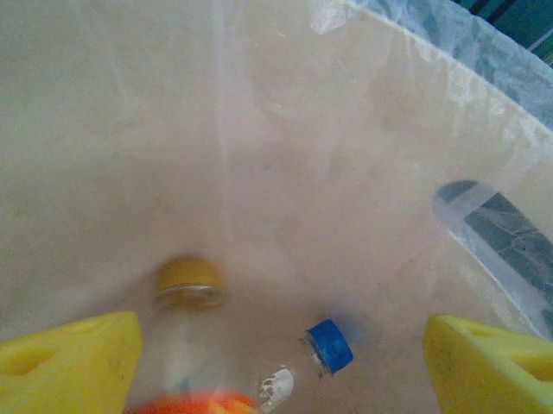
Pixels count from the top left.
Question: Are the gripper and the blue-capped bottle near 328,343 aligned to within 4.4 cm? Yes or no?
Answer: No.

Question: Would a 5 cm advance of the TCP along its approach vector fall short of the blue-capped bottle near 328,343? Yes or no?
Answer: Yes.

